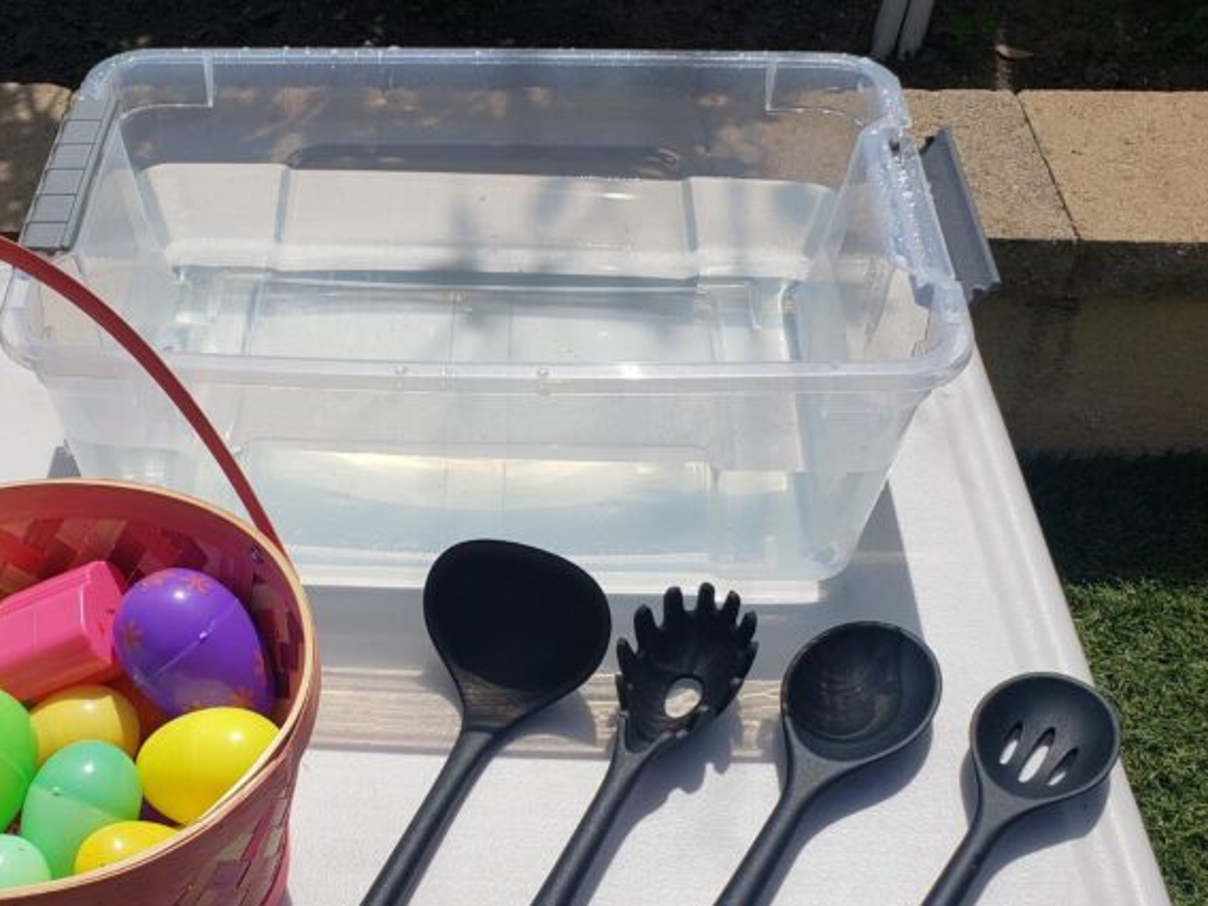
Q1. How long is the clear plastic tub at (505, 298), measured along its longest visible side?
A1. Approximately 17.9 in.

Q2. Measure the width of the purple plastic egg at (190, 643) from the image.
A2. Approximately 1.8 in.

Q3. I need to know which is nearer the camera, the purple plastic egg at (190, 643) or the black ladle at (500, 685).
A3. The purple plastic egg.

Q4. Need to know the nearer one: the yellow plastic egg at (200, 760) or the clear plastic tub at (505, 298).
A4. The yellow plastic egg.

